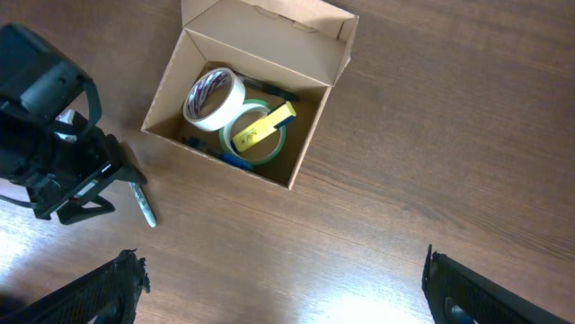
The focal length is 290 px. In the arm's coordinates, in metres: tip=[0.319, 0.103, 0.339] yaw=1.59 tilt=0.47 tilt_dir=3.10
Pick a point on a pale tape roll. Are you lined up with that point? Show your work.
Pale tape roll: at (220, 76)
Spot straight below the gripper: (278, 194)
Gap right in the image ≈ -0.084 m
Gap up in the image ≈ 0.172 m
Image right, in the arm's axes = (cos(yaw), sin(yaw)) = (cos(1.59), sin(1.59)) = (-0.019, 1.000)
Image up, in the arm's axes = (-sin(yaw), cos(yaw)) = (-1.000, -0.019)
Move = gap right · image right + gap up · image up = -0.084 · (-0.019, 1.000) + 0.172 · (-1.000, -0.019) = (-0.170, -0.087) m
Target = tip + move = (0.319, 0.103) + (-0.170, -0.087) = (0.149, 0.016) m
Length of the move = √((-0.170)² + (-0.087)²) = 0.191 m
Lined up (within 0.02 m)? 0.191 ≥ 0.02, so no
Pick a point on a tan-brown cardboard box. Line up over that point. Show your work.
Tan-brown cardboard box: at (280, 40)
Spot straight below the gripper: (278, 194)
Gap right in the image ≈ 0.002 m
Gap up in the image ≈ 0.210 m
Image right, in the arm's axes = (cos(yaw), sin(yaw)) = (cos(1.59), sin(1.59)) = (-0.019, 1.000)
Image up, in the arm's axes = (-sin(yaw), cos(yaw)) = (-1.000, -0.019)
Move = gap right · image right + gap up · image up = 0.002 · (-0.019, 1.000) + 0.210 · (-1.000, -0.019) = (-0.210, -0.002) m
Target = tip + move = (0.319, 0.103) + (-0.210, -0.002) = (0.109, 0.101) m
Length of the move = √((-0.210)² + (-0.002)²) = 0.210 m
Lined up already (within 0.02 m)? 0.210 ≥ 0.02, so no
